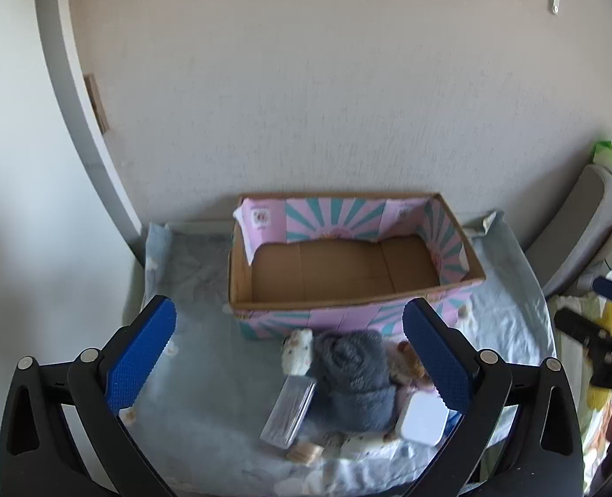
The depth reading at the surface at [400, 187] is 17in.
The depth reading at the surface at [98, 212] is 12in.
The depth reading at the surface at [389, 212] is 17in.
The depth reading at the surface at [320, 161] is 15in.
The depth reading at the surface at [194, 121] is 11in.
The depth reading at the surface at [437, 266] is 16in.
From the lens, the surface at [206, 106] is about 11in away.
